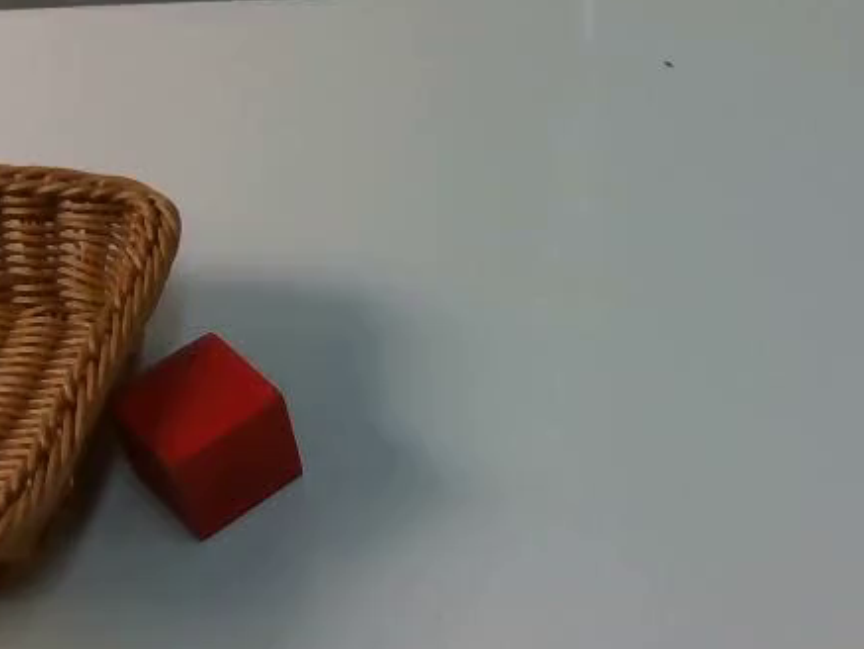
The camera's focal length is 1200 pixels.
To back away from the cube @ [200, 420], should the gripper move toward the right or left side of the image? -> right
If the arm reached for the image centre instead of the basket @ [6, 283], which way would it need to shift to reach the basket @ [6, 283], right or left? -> left
